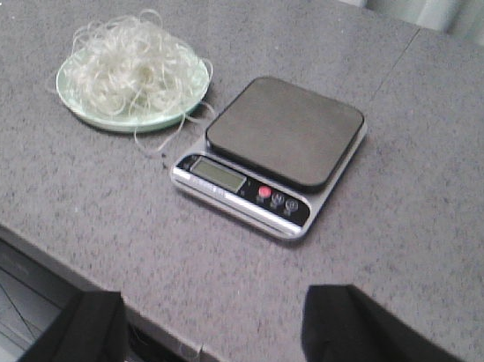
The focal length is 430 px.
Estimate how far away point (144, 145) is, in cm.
48.8
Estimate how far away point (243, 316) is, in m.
0.360
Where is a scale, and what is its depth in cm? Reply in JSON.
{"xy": [269, 162], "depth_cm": 42.7}
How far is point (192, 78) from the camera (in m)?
0.528
